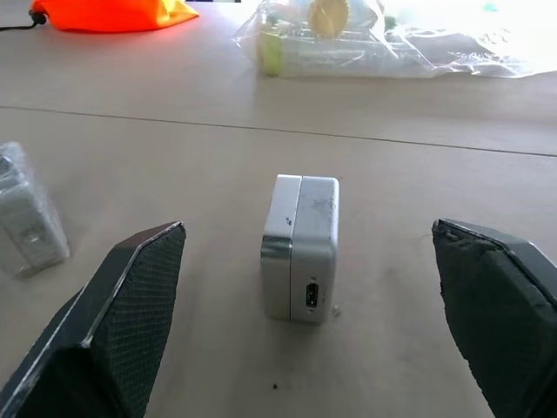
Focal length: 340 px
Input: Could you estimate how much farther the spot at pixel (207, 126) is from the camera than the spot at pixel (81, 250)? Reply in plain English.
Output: Approximately 9.2cm.
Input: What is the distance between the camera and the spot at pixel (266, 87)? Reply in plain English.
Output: 28.2cm from the camera.
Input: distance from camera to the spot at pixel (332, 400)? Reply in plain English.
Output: Approximately 9.9cm.
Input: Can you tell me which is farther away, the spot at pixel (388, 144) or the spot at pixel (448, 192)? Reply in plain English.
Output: The spot at pixel (388, 144) is more distant.
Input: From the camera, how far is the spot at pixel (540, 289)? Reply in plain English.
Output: About 6.2cm from the camera.
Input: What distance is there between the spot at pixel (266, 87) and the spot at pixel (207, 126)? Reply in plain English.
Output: Roughly 7.2cm in a straight line.
